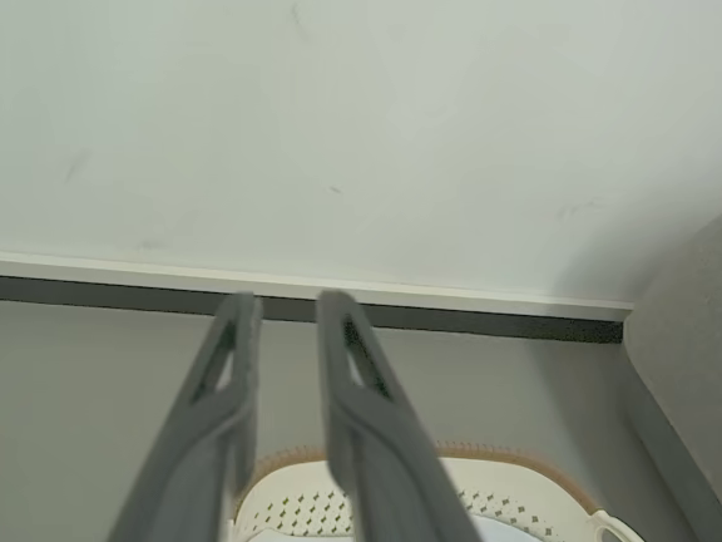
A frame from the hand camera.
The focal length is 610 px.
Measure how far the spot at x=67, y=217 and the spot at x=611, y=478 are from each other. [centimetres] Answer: about 68.0 centimetres
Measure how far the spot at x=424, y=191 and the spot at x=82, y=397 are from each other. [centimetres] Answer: about 44.3 centimetres
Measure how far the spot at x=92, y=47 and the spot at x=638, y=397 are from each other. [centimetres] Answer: about 68.0 centimetres
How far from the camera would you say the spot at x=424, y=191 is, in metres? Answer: about 0.714 metres
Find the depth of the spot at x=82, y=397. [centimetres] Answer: about 62.7 centimetres
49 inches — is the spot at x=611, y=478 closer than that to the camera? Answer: yes
